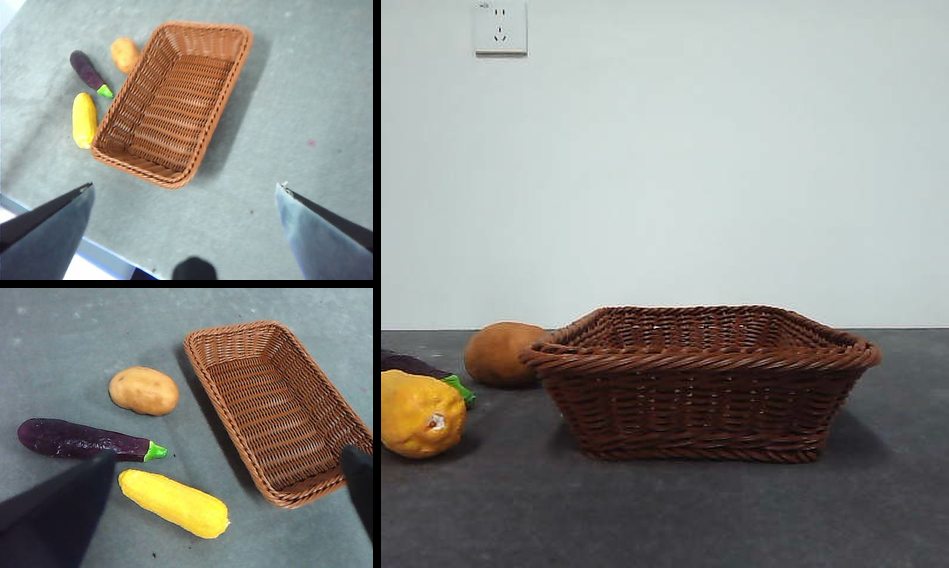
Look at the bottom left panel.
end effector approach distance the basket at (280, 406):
0.38 metres
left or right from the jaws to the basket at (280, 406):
right
